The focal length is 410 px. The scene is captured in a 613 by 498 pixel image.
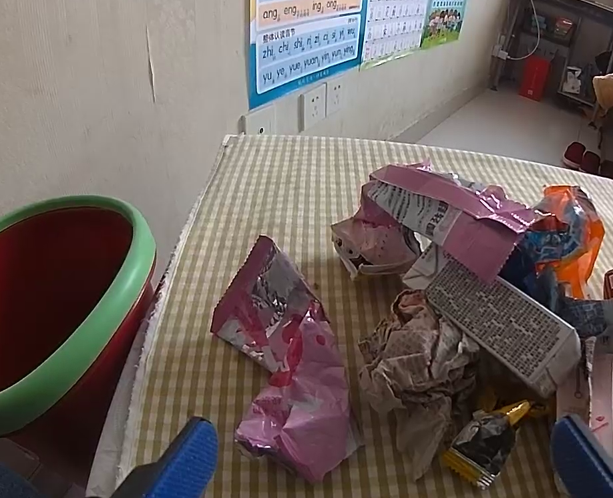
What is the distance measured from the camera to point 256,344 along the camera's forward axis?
0.829ft

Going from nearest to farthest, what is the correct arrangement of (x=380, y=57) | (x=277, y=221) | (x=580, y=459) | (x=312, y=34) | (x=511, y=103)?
(x=580, y=459), (x=277, y=221), (x=312, y=34), (x=380, y=57), (x=511, y=103)

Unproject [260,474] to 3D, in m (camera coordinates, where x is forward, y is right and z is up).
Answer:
(0.198, -0.029, -0.119)

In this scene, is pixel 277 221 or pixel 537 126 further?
pixel 537 126

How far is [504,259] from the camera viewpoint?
7.76 inches

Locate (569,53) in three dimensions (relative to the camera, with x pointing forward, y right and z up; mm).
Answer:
(1909, 1486, 1262)

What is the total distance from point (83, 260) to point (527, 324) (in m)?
0.422

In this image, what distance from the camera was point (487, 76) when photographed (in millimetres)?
2066

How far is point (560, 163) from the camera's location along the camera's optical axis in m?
1.449

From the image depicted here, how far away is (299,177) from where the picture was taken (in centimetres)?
42.1

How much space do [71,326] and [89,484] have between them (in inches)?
11.85

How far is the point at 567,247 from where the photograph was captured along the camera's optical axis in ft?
0.734

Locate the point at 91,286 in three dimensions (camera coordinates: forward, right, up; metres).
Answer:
(0.425, -0.250, -0.033)

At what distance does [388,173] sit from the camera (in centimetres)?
27.2

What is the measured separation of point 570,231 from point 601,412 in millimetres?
114

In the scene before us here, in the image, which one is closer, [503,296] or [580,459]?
[580,459]

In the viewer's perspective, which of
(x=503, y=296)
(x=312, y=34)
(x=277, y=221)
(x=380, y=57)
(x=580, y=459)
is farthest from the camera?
(x=380, y=57)

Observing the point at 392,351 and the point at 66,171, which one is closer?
the point at 392,351

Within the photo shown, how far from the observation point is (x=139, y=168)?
56.9cm

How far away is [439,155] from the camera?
18.23 inches

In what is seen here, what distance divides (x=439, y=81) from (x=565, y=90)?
3.702 ft

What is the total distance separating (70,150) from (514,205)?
0.500 m

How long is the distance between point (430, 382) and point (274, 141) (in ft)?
1.209
